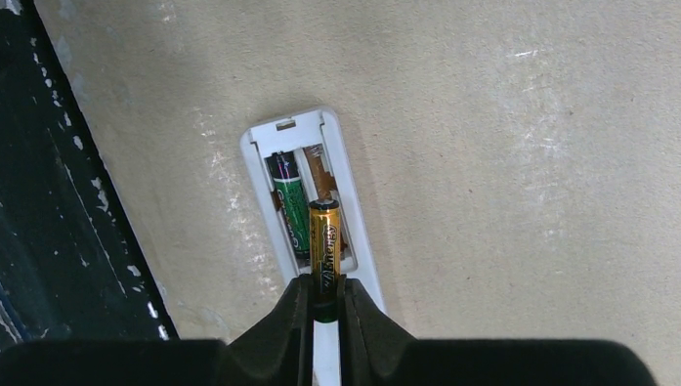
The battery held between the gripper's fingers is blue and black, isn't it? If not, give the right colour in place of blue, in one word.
Gold
What distance is the spot at pixel <46, 153> from the camera at?
It's 16.5 cm away.
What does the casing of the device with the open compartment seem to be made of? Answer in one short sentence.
It seems to be made of plastic.
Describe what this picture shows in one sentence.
A black gripper holds a battery over the open battery compartment of a white device, which already has a green battery inside and lies on a scuffed beige surface.
